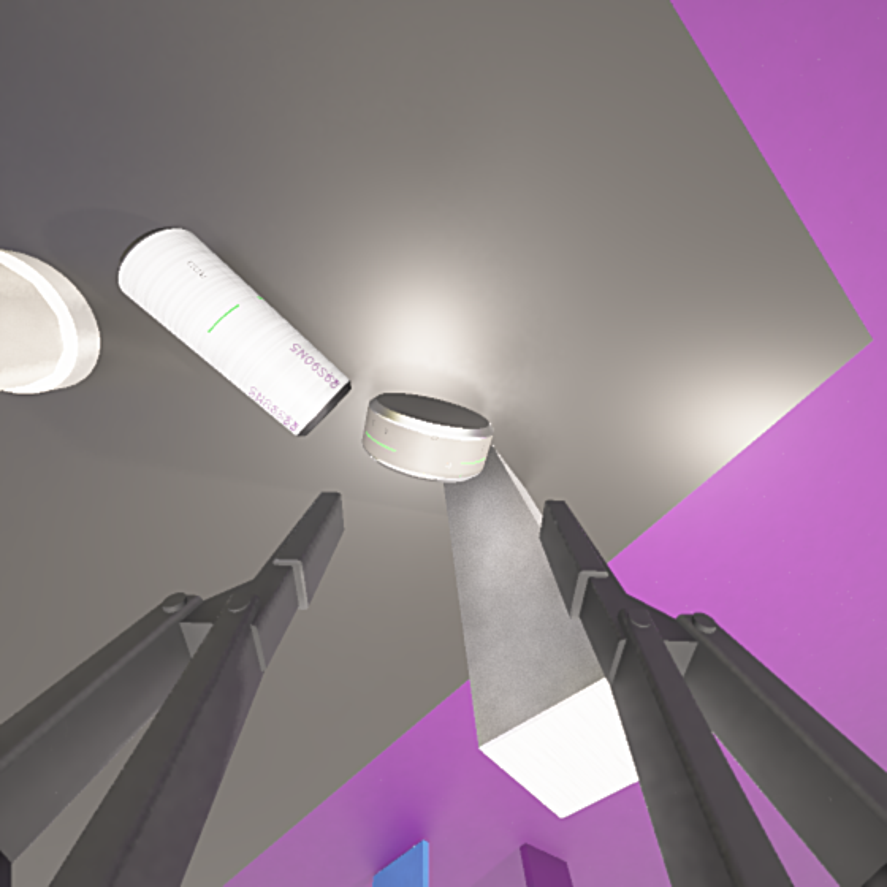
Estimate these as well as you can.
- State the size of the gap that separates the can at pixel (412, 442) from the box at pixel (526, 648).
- 11 millimetres
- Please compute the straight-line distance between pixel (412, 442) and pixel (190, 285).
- 151 millimetres
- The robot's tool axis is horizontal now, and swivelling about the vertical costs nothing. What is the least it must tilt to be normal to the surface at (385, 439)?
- 51 degrees
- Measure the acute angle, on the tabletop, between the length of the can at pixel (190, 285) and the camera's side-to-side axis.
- 46 degrees
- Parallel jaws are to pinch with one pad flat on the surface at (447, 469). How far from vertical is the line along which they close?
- 17 degrees
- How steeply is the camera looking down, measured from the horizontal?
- 71 degrees
